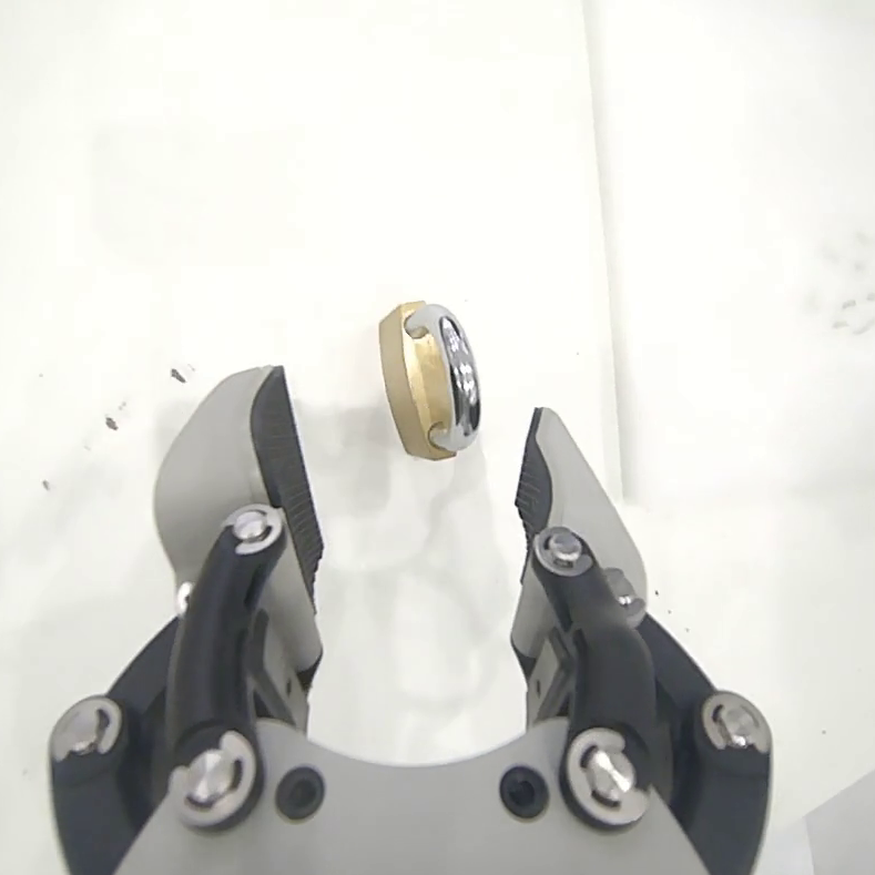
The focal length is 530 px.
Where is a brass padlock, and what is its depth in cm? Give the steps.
Location: (430, 379)
Endpoints: (418, 302), (445, 458)
Size in the image = √((445 - 418)² + (458 - 302)²) = 158 px
True size ≈ 4.3 cm
Depth = focal length × true size / size in the image = 530 × 4.3 / 158 = 14.4 cm
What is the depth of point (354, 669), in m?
0.175
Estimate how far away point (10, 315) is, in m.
0.147
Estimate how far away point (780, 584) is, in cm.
21.8
